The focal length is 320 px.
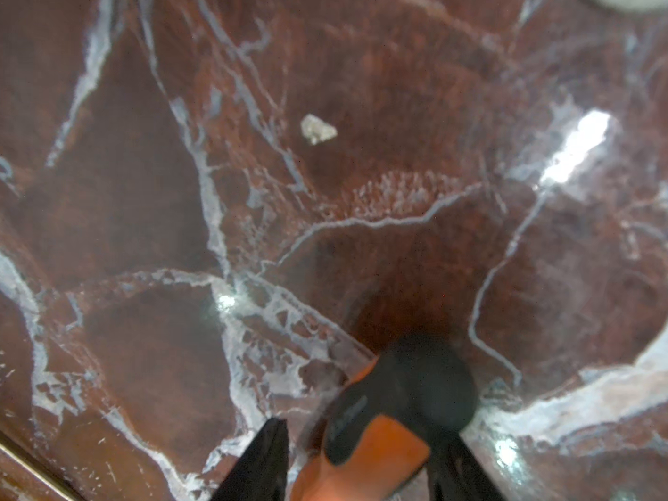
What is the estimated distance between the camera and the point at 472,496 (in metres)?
0.063

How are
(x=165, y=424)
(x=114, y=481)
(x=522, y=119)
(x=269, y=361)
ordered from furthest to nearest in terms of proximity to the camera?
1. (x=114, y=481)
2. (x=165, y=424)
3. (x=269, y=361)
4. (x=522, y=119)

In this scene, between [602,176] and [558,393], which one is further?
[558,393]

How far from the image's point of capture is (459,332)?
0.080 metres

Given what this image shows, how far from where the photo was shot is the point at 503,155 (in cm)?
6.1

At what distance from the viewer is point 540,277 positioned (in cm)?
6.9

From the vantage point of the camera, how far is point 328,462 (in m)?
0.077

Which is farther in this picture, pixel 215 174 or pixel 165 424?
pixel 165 424

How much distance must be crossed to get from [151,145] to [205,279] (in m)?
0.034

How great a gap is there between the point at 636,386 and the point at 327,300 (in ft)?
0.261

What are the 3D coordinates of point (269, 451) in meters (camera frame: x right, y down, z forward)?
(-0.016, 0.047, 0.081)

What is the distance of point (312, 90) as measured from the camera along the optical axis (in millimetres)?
65

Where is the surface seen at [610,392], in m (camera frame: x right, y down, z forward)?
(0.071, 0.034, 0.077)

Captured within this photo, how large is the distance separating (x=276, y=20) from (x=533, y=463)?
5.00 inches

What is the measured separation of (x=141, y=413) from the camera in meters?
0.127

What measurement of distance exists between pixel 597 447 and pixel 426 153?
0.091 metres

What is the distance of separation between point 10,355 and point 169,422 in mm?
66

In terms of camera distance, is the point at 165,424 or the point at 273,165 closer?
the point at 273,165

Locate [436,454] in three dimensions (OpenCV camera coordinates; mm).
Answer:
(26, 48, 78)

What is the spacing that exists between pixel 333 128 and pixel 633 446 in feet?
0.365

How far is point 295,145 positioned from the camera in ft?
0.231

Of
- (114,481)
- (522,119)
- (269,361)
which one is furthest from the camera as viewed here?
(114,481)

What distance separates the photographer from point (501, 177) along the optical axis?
6.3cm
